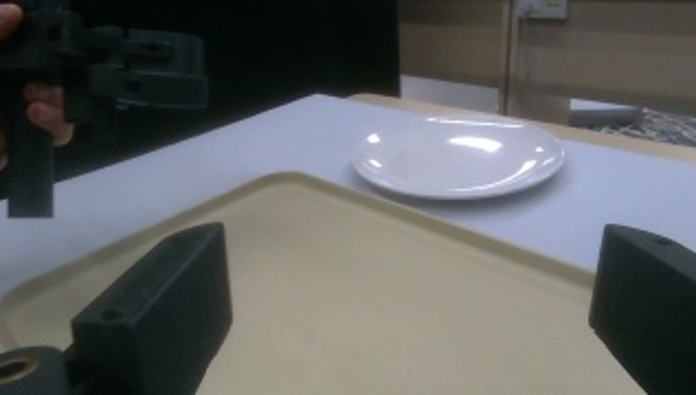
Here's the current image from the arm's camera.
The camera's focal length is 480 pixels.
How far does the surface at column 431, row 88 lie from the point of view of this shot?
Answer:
Close to 2028mm.
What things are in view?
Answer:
I can see a beige tray, a white plate, a white table, dark gripper jaws, part of a hand with a dark device, and a wall outlet.
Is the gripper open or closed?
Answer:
It's open.
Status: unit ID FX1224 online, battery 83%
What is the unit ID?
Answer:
The unit ID is FX1224.
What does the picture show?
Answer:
A gripper's dark jaws reach over a beige tray on a white table, with a shiny white plate beyond it and a hand holding a dark device at the left.
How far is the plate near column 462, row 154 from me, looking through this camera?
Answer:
Roughly 490mm from the viewpoint.
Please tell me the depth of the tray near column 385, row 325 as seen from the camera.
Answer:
Around 286mm.
